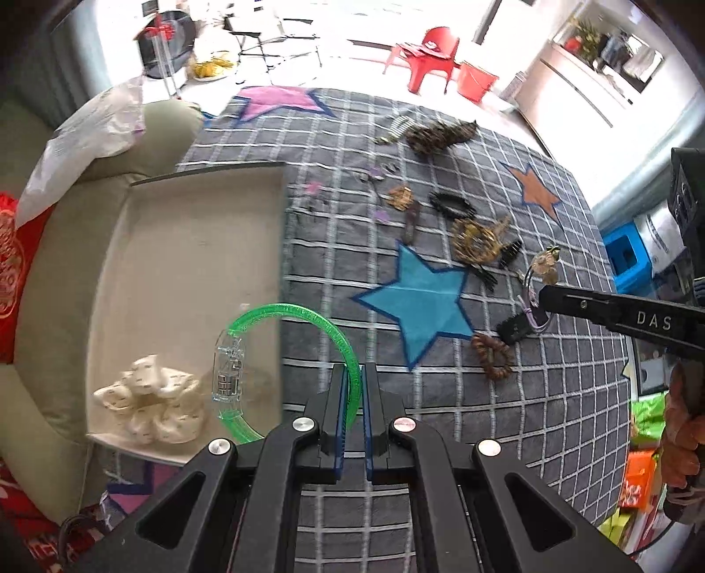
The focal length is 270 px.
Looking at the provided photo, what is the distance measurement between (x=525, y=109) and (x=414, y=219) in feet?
7.948

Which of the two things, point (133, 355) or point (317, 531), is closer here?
point (317, 531)

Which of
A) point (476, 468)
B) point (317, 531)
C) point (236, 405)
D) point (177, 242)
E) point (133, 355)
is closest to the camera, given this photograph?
point (476, 468)

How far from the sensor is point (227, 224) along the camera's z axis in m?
0.260

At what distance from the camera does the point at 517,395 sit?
0.250m

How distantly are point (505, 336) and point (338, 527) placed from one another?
0.260 meters

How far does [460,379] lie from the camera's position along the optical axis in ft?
0.810

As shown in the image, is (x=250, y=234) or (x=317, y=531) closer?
(x=317, y=531)

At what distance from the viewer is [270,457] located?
2.50 inches

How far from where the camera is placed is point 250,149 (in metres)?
0.308

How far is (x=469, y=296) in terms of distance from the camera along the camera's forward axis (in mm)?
280

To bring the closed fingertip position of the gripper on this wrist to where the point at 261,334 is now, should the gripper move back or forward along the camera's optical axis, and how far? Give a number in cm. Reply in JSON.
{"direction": "forward", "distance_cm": 9.7}

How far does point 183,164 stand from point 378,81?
1.817 m

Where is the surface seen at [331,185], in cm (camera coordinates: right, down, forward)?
(-2.8, -13.8, 30.3)

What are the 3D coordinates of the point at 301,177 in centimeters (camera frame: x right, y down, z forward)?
(-6.5, -14.9, 30.0)

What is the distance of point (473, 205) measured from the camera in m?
0.331

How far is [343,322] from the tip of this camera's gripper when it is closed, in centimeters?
12.0

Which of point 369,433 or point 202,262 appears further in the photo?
point 202,262

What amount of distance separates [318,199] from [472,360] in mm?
243

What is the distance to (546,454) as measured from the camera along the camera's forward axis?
23.0cm

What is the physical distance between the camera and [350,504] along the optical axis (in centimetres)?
19.3

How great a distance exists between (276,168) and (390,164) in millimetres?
155

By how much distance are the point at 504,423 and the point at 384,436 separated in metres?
0.236

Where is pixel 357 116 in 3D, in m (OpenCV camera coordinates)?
(0.003, -0.301, 0.369)

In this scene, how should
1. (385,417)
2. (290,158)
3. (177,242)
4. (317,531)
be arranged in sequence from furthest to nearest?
(290,158) > (177,242) > (317,531) > (385,417)

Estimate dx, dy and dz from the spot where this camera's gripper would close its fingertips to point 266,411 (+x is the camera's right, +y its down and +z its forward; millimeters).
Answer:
(-75, 57, 76)

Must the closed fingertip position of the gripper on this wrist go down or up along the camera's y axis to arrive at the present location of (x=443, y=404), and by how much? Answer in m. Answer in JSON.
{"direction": "down", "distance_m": 0.063}
